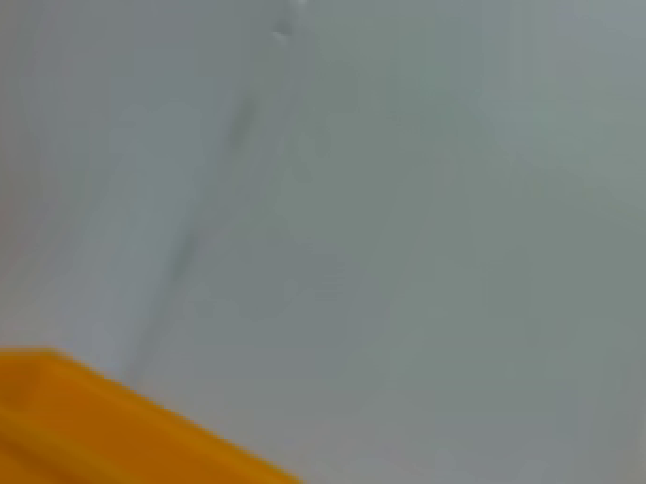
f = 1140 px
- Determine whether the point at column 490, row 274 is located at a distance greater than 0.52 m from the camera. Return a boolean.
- True
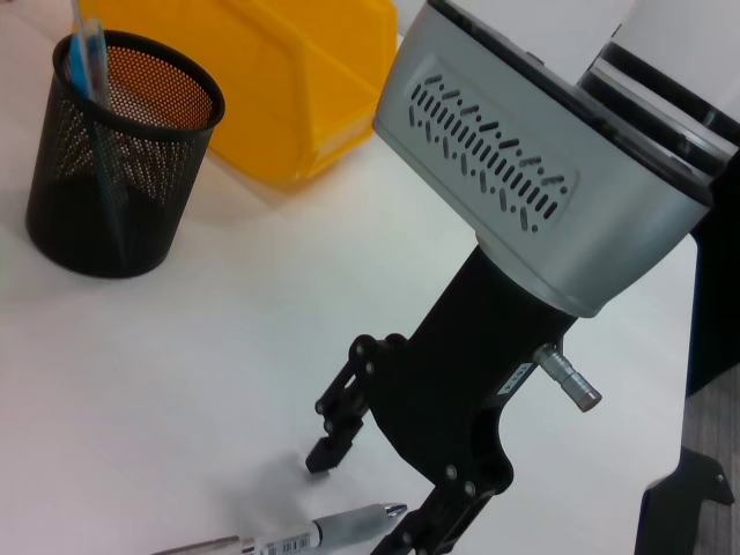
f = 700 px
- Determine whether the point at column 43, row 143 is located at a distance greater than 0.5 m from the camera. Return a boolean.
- False
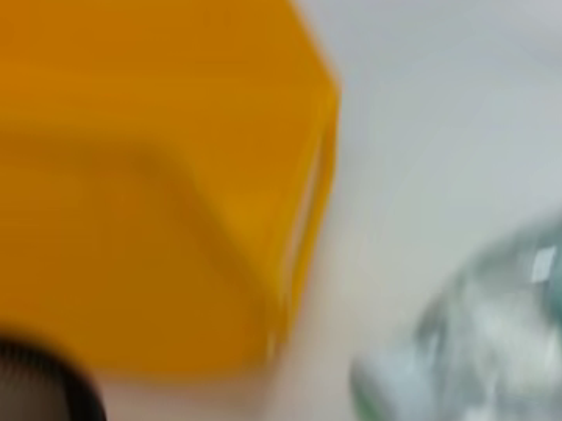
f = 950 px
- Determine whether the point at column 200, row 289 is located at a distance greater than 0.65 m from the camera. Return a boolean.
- False
